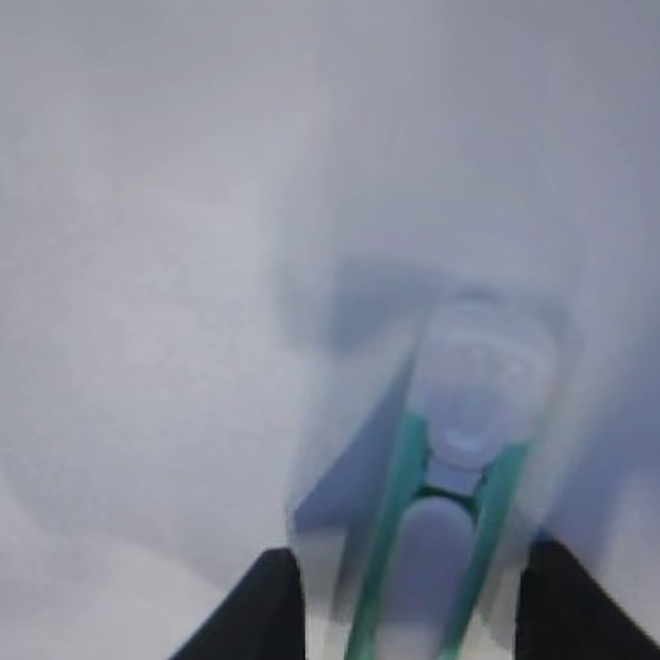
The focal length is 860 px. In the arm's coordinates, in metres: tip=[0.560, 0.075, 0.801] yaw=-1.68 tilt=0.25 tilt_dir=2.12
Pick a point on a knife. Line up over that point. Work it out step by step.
Knife: at (438, 530)
Going straight down, the gripper lands at: (405, 571)
Error right in the image: about 0.005 m
Error up in the image: about 0.016 m
Image right, in the arm's axes = (cos(yaw), sin(yaw)) = (cos(-1.68), sin(-1.68)) = (-0.109, -0.994)
Image up, in the arm's axes = (-sin(yaw), cos(yaw)) = (0.994, -0.109)
Move = error right * image right + error up * image up = 0.005 * (-0.109, -0.994) + 0.016 * (0.994, -0.109) = (0.015, -0.007) m
New position = tip + move = (0.560, 0.075) + (0.015, -0.007) = (0.575, 0.068) m
Distance to move = sqrt(0.015^2 + (-0.007)^2) = 0.017 m
Lined up before the move (within 0.02 m)? 0.017 < 0.02, so yes
